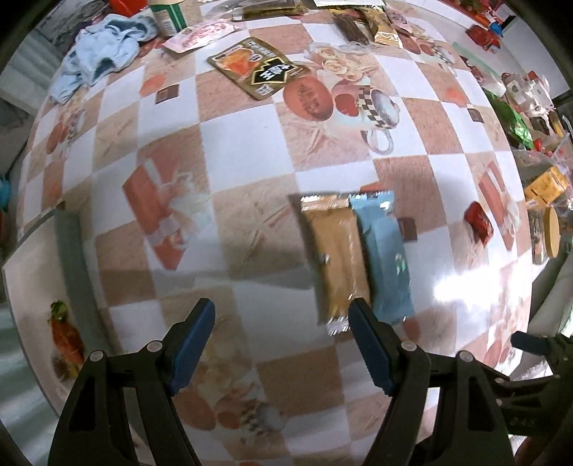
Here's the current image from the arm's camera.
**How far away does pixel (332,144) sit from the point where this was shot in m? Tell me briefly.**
Close to 0.158 metres.

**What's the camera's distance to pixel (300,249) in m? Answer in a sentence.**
The camera is 0.156 metres from pixel (300,249).

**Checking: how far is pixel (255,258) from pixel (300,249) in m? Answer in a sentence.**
It's about 0.032 metres.

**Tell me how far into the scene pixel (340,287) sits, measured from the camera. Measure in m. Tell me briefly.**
About 0.143 metres.

